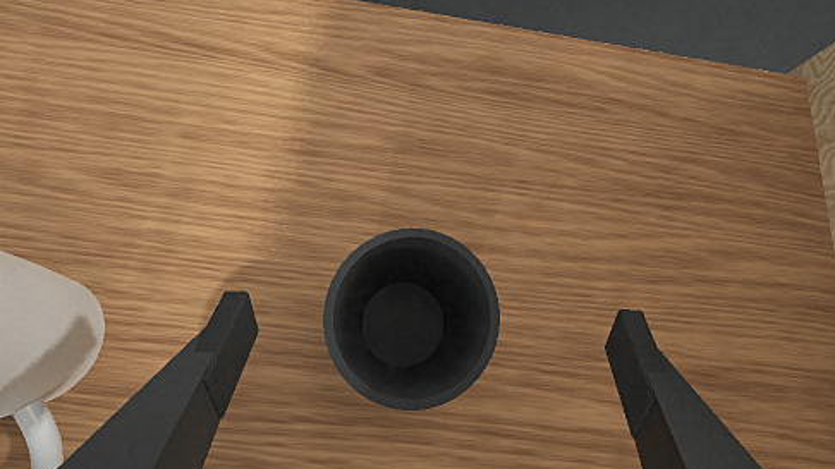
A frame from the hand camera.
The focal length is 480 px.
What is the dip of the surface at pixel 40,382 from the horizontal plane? 85°
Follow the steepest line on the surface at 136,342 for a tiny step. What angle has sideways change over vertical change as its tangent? 90°
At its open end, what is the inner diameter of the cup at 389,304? 57 mm
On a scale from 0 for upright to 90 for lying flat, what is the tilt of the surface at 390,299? 90°
